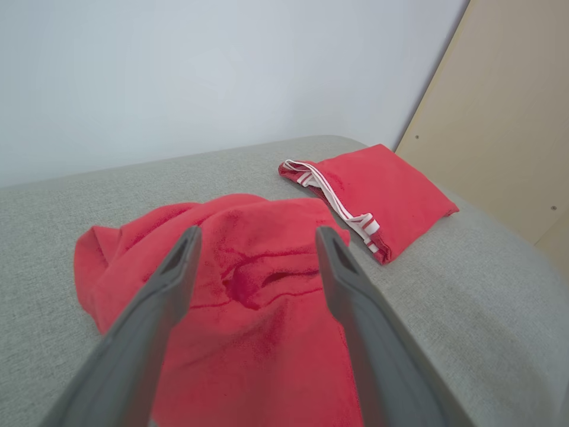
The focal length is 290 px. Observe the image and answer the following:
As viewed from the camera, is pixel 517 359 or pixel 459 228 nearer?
pixel 517 359

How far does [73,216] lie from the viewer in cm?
21.9

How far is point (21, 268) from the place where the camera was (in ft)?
0.563

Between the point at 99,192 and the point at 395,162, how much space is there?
0.382 metres

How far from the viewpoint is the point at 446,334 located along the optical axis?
10.45 inches

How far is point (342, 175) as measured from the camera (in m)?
0.358

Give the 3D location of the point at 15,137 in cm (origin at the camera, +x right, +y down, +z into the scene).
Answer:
(-33.5, -9.7, 31.9)

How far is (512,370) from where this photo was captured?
269 mm

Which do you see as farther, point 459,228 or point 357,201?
point 459,228

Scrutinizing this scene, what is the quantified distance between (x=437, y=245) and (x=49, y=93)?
0.518 metres

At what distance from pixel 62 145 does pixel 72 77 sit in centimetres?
9.1

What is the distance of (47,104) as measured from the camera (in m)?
0.327

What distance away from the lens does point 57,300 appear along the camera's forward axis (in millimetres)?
166

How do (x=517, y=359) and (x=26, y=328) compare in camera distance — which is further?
(x=517, y=359)

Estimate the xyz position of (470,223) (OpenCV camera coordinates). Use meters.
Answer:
(0.280, 0.016, 0.450)

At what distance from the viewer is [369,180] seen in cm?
37.3

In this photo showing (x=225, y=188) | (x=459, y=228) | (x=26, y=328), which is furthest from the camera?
(x=459, y=228)

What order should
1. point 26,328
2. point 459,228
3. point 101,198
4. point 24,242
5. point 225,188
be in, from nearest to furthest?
point 26,328 → point 24,242 → point 101,198 → point 225,188 → point 459,228

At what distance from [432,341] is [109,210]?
307 millimetres

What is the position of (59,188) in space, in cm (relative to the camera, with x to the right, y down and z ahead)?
(-20.6, -2.4, 24.1)

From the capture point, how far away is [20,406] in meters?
0.122

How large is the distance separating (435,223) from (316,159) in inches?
7.46

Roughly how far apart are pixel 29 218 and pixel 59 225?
0.079 feet
